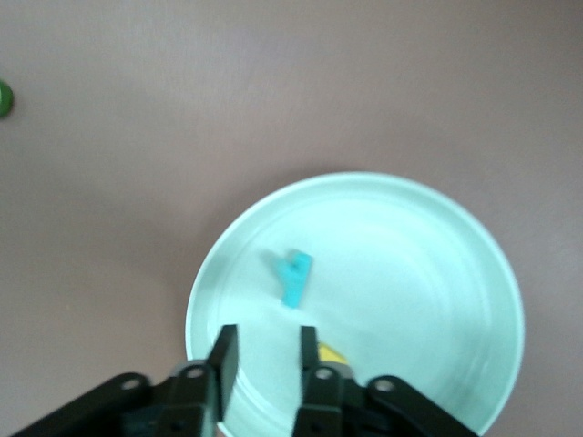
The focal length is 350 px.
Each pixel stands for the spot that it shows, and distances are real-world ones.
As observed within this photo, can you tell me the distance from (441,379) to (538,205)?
0.13 meters

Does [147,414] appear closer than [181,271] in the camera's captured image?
Yes

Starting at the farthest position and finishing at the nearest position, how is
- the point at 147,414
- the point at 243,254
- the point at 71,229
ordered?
the point at 71,229 → the point at 243,254 → the point at 147,414

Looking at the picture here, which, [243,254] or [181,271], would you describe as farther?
[181,271]

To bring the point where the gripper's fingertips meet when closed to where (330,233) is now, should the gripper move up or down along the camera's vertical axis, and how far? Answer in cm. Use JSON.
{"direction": "up", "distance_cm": 5.1}

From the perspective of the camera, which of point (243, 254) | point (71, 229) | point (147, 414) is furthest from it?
point (71, 229)

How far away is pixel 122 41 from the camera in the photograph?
0.22 meters

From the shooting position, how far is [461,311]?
8.65 inches

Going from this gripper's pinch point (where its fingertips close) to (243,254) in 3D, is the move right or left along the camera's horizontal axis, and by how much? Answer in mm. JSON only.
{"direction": "left", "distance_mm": 20}

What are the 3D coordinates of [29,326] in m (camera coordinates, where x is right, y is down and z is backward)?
(-0.185, 0.075, -0.244)

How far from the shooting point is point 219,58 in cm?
21.6

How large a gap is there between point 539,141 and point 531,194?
0.107ft

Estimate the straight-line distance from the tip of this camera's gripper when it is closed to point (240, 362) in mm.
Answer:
79

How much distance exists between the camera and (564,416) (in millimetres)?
235

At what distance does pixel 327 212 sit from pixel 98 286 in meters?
0.16

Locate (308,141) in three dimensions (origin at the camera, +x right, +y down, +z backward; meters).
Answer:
(0.009, -0.049, -0.220)

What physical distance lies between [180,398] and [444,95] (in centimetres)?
21.1

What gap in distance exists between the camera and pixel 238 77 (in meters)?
0.22

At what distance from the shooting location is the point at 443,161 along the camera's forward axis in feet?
0.71

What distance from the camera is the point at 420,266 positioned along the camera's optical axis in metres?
0.22

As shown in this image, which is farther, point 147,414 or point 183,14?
point 183,14

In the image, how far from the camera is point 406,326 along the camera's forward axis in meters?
0.23

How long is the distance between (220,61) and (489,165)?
17.8 cm

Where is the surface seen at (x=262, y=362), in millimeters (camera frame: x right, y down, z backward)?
(-20, 94, -232)

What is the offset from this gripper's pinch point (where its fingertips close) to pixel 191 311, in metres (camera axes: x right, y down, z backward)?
(-0.049, -0.005, -0.044)

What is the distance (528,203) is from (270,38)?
19.0cm

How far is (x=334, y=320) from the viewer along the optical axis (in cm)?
22.8
